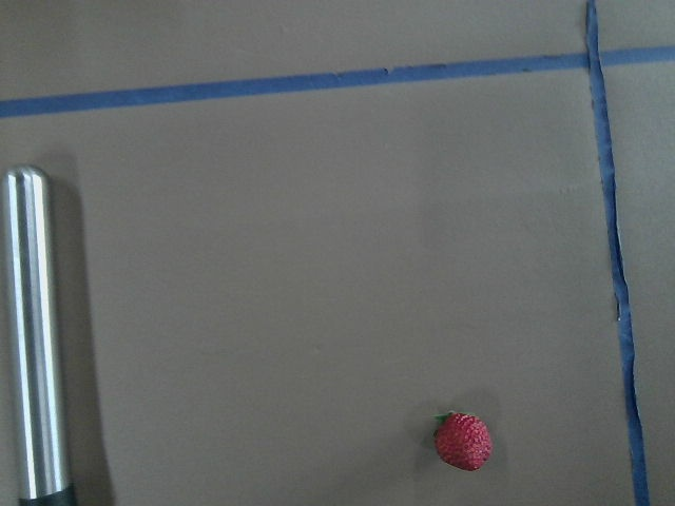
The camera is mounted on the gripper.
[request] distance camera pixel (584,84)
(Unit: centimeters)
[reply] Around 31.2 centimeters.
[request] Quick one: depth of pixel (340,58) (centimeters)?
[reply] Approximately 29.4 centimeters.
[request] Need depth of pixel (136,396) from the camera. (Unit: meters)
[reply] 0.280 meters or so.
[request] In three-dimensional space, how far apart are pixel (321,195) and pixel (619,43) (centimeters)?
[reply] They're about 21.7 centimeters apart.
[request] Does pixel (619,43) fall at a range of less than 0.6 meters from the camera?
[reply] Yes.
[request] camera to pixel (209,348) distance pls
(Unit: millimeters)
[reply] Looks like 285 millimeters.
